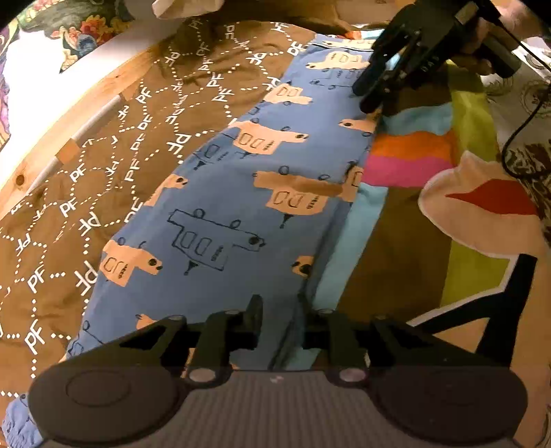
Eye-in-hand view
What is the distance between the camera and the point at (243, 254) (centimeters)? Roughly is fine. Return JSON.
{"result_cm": 20}
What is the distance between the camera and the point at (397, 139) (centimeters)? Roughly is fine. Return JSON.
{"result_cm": 22}
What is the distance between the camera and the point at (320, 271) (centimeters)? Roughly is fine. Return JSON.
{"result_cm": 18}
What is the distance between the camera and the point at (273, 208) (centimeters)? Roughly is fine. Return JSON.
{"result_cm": 22}
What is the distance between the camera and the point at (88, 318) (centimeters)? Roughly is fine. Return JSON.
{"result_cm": 18}
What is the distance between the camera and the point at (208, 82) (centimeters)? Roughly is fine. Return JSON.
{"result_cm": 35}
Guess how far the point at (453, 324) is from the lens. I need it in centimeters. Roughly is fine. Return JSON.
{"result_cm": 12}
